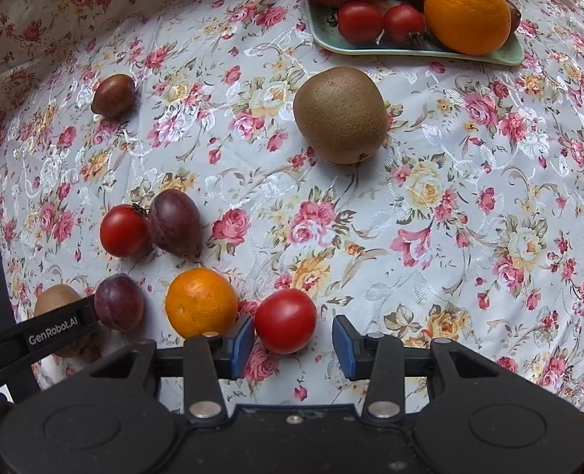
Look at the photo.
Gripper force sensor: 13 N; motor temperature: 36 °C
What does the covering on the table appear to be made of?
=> Woven fabric
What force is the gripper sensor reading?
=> 13 N
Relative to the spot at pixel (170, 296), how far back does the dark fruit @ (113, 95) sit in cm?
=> Roughly 3.0 cm.
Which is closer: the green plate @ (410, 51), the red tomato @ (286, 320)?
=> The red tomato.
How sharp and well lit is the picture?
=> The picture is fairly sharp and evenly lit, so things are easy to make out.
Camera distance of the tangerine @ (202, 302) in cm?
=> Roughly 14.3 cm.
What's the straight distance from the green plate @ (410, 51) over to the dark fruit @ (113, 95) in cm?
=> Roughly 21.6 cm.
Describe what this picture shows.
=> A black robot gripper is positioned around a red tomato on a floral tablecloth, with other fruit scattered nearby and more on a green tray at the top edge.
